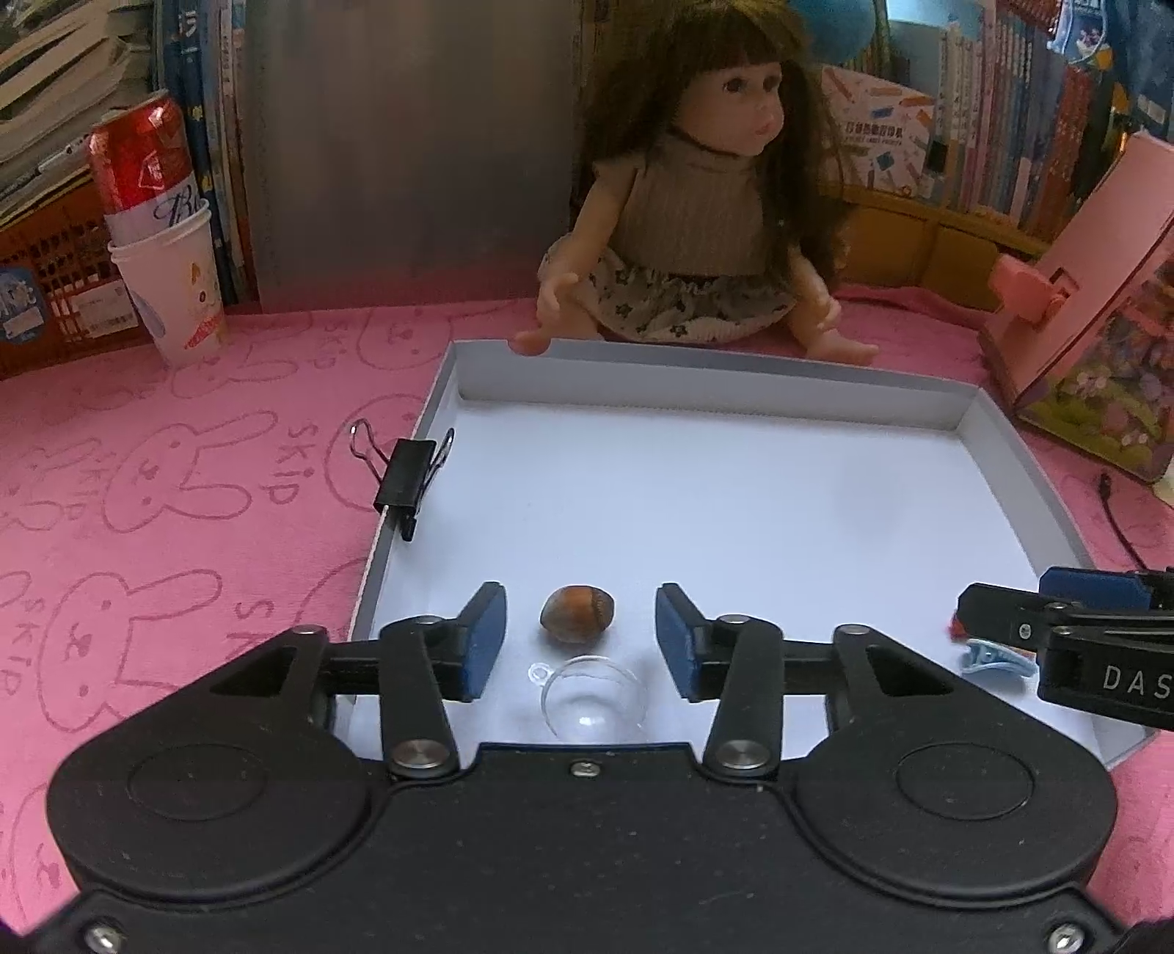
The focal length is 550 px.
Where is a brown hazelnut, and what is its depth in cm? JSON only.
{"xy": [577, 615], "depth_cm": 17.0}
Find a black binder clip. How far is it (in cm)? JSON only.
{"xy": [406, 473], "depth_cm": 18.6}
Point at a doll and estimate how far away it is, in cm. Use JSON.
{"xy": [698, 197], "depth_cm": 28.6}
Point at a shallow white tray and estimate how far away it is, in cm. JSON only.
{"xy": [734, 382], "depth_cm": 26.5}
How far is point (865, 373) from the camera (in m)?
0.263
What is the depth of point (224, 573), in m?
0.187
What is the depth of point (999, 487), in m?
0.241
